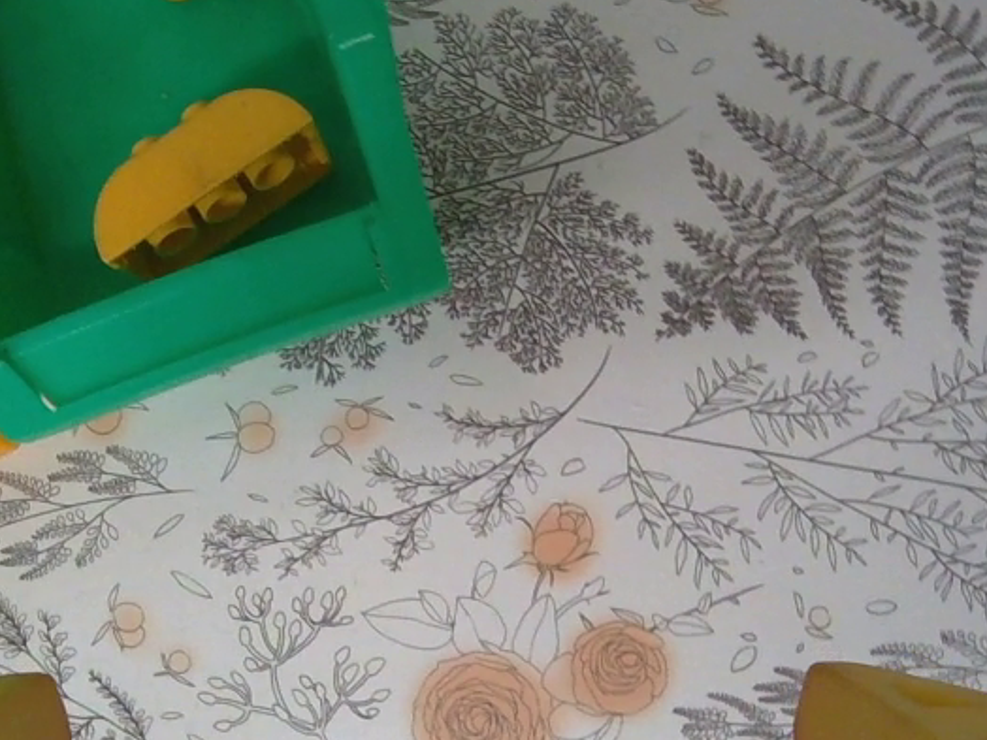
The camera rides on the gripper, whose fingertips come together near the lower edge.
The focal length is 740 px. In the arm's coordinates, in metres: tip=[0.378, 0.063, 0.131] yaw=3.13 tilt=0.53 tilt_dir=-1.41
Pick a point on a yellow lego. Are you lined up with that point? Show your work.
Yellow lego: pixel (211, 179)
Going straight down, the gripper lands at: (471, 584)
Offset right in the picture ≈ -0.060 m
Offset up in the picture ≈ 0.105 m
Picture right, in the arm's axes = (cos(yaw), sin(yaw)) = (cos(3.13), sin(3.13)) = (-1.000, 0.012)
Picture up, in the arm's axes = (-sin(yaw), cos(yaw)) = (-0.012, -1.000)
Move = offset right × picture right + offset up × picture up = -0.060 × (-1.000, 0.012) + 0.105 × (-0.012, -1.000) = (0.059, -0.106) m
Goal = tip + move = (0.378, 0.063) + (0.059, -0.106) = (0.437, -0.043) m
Length of the move = √(0.059² + (-0.106)²) = 0.121 m
Lined up (within 0.02 m)? 0.121 ≥ 0.02, so no
